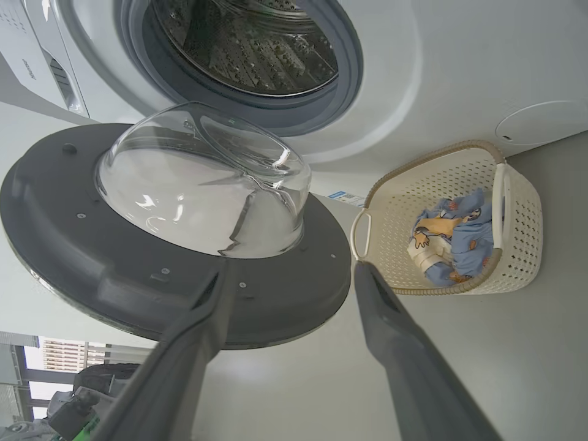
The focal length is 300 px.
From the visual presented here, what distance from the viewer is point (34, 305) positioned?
6.386ft

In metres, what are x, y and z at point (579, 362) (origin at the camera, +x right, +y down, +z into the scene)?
(0.345, 0.172, 0.360)

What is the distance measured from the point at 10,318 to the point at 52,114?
5.170 ft

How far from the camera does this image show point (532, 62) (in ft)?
0.997

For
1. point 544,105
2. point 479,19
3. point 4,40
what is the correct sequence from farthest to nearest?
point 4,40 > point 544,105 > point 479,19

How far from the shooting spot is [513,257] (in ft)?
1.234

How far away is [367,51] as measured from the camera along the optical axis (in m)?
0.347

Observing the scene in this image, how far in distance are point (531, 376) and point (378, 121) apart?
1.356 feet

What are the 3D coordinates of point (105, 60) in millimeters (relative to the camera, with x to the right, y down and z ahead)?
(-279, -236, 433)

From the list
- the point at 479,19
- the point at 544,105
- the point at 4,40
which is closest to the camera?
the point at 479,19

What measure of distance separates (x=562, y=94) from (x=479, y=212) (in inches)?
6.23

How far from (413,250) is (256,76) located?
0.408m

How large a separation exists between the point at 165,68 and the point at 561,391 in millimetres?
688

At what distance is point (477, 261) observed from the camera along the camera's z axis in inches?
16.05

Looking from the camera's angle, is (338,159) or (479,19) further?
(338,159)

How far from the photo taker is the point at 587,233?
389mm

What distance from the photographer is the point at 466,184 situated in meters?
0.532

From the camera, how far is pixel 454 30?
28.7cm

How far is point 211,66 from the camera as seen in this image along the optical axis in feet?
1.673

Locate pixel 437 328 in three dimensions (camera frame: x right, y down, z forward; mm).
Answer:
(256, 194, 549)

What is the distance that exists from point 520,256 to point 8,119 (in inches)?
75.83

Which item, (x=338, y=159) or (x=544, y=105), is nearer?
(x=544, y=105)

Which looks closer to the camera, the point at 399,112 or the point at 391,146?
the point at 399,112
